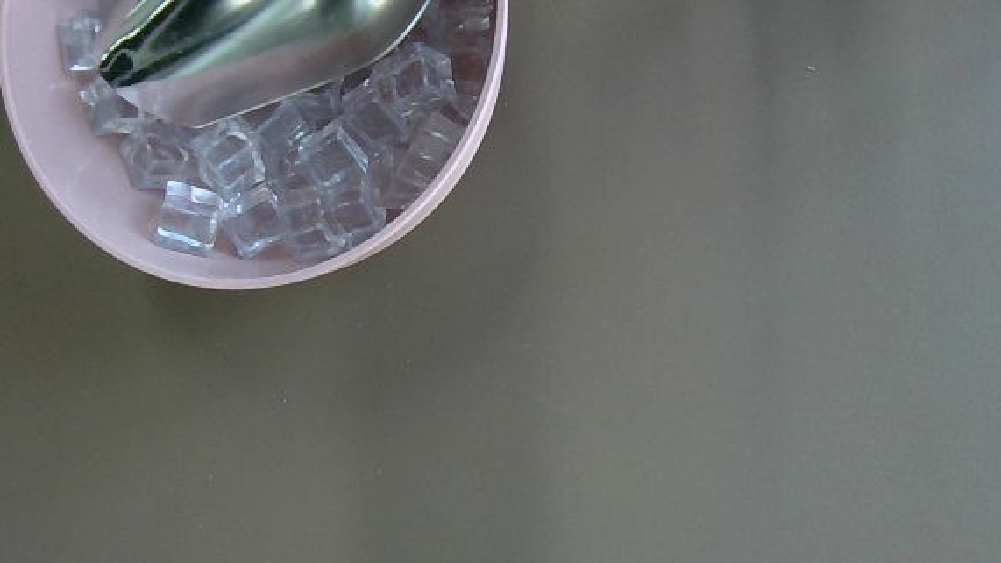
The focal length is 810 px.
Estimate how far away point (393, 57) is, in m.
0.318
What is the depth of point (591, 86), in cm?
37.2
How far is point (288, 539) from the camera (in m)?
0.392
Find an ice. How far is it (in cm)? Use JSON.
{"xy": [186, 218], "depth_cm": 33.5}
